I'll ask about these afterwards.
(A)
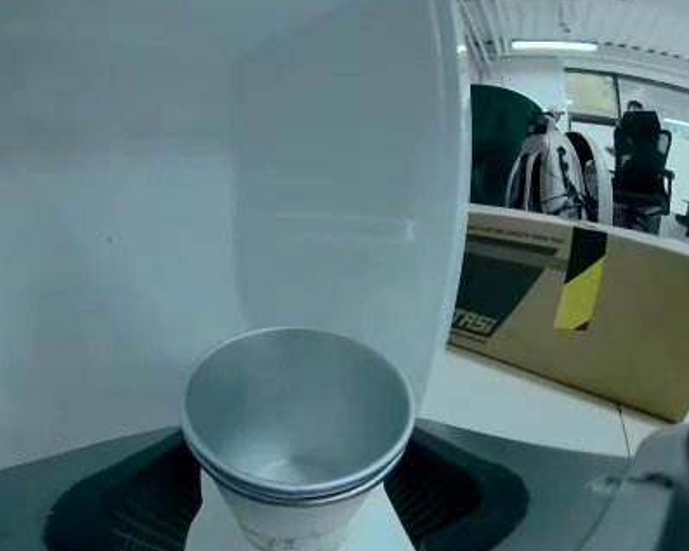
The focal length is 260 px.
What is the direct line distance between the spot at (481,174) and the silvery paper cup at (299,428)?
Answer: approx. 130.6 cm
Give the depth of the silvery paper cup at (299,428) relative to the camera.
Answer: approx. 9.4 cm
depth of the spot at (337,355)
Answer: approx. 9.3 cm
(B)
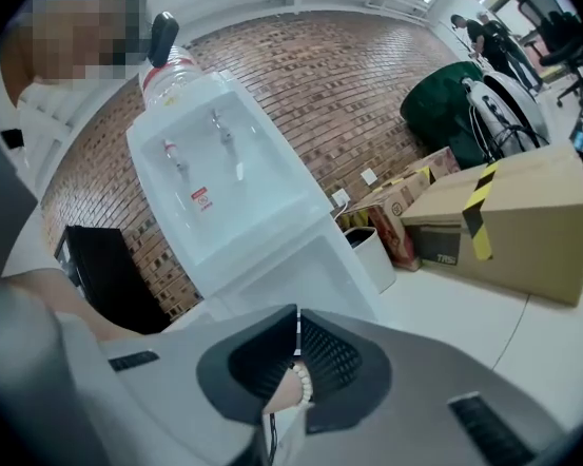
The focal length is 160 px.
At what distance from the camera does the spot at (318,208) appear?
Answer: approx. 28.1 cm
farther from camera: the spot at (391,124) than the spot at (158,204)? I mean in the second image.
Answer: yes
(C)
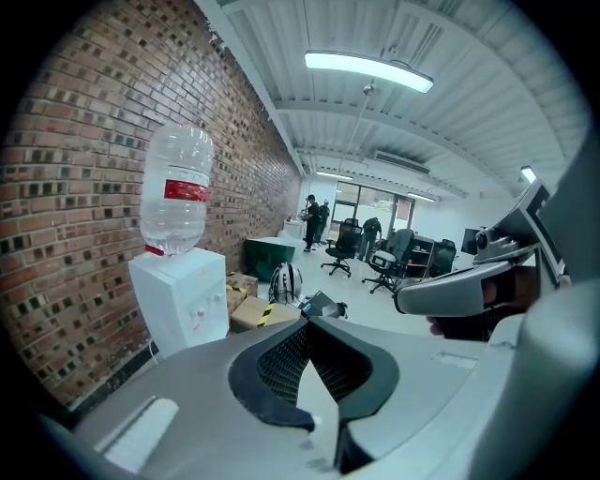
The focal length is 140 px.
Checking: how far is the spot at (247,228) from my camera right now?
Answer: approx. 185.6 cm
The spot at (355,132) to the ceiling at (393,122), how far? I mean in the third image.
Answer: approx. 81.0 cm
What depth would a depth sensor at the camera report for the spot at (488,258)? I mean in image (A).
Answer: approx. 38.2 cm
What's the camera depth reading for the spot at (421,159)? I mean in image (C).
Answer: approx. 245.1 cm
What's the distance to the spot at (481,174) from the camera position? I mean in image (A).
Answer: approx. 112.0 cm
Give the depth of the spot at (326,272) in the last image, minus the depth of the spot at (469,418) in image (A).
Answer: 239.8 cm
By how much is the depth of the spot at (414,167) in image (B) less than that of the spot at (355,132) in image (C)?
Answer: 157.5 cm
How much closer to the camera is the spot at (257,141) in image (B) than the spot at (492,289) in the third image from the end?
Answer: 11.9 cm
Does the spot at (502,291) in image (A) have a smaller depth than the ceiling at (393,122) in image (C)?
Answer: yes
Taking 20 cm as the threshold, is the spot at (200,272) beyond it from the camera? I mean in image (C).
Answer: yes
